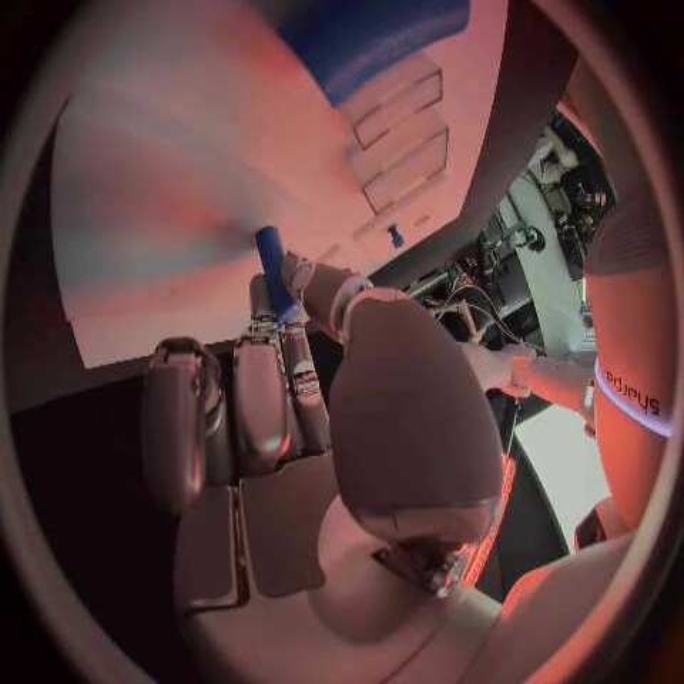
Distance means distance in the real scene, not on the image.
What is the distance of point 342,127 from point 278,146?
0.120 feet

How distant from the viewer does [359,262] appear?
0.26 m

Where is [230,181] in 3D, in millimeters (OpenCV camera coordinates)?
(-56, -66, 78)

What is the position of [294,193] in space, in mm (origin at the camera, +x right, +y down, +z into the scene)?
(-28, -77, 110)

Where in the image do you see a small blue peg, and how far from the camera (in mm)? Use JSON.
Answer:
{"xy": [272, 262], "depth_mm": 113}

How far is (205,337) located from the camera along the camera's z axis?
0.710 feet

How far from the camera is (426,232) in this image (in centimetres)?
28.1

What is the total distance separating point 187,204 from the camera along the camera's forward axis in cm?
7.2

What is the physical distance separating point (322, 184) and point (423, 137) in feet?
0.23

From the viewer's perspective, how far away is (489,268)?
1.742 feet

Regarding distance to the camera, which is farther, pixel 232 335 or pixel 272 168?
pixel 232 335

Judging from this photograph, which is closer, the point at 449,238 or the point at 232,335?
the point at 232,335

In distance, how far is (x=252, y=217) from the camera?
0.354 ft

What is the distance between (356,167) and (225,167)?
0.08 metres

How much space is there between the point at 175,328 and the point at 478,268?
82.1 cm

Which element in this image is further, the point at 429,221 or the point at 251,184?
the point at 429,221

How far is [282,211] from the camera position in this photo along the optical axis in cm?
11.9

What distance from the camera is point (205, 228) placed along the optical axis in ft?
0.30
